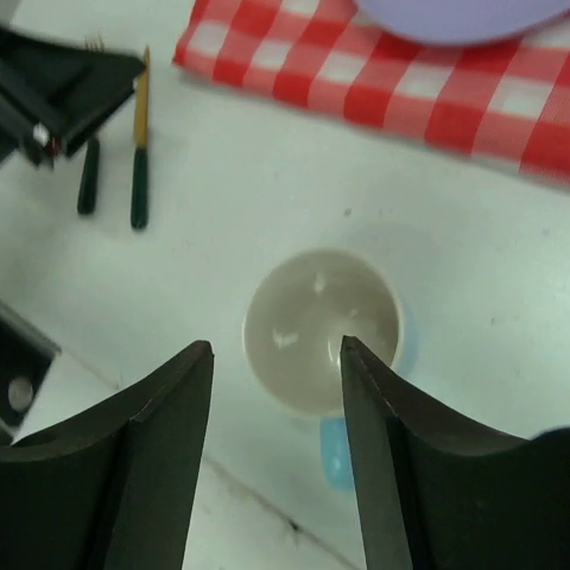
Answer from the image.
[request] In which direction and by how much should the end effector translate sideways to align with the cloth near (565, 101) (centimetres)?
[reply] Right by 17.1cm.
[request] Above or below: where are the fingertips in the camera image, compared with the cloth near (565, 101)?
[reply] Below.
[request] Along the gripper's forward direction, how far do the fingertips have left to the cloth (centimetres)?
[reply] 18.4cm.
